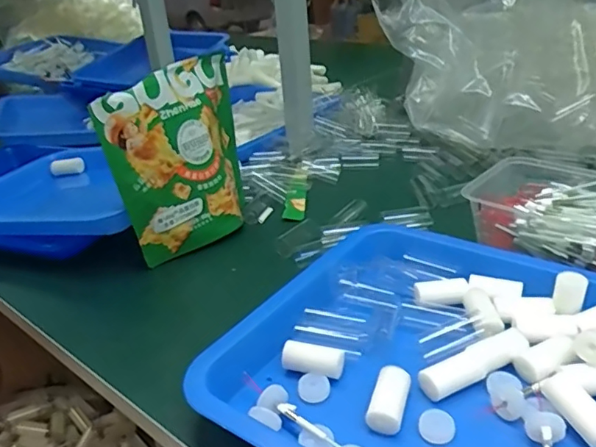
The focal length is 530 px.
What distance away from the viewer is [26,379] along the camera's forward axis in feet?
3.96

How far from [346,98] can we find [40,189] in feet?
1.51

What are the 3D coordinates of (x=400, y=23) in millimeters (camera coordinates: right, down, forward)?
(130, -255, 677)

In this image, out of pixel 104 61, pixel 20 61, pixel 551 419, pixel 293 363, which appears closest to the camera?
pixel 551 419

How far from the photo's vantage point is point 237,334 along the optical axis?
0.38 meters

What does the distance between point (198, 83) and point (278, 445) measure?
1.189 ft

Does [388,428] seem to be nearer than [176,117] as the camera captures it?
Yes

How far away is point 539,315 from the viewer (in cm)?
38.8

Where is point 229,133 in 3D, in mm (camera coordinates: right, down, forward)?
(-76, -100, 591)

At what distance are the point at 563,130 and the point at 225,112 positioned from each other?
386mm

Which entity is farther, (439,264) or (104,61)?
(104,61)

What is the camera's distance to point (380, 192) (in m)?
0.68

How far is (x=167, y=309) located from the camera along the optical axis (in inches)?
18.81

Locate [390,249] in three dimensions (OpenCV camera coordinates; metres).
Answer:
(0.081, 0.023, 0.468)

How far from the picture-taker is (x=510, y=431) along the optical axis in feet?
1.03

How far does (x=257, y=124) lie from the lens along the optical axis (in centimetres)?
82.1

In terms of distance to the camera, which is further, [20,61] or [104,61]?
[20,61]

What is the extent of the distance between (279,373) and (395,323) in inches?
3.71

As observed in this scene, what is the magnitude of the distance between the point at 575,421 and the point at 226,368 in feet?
0.70

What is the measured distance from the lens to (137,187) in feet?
1.58

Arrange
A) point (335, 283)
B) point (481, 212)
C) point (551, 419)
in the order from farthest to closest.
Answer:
point (481, 212) > point (335, 283) > point (551, 419)

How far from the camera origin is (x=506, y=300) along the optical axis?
0.41m

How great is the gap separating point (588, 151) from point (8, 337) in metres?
1.20
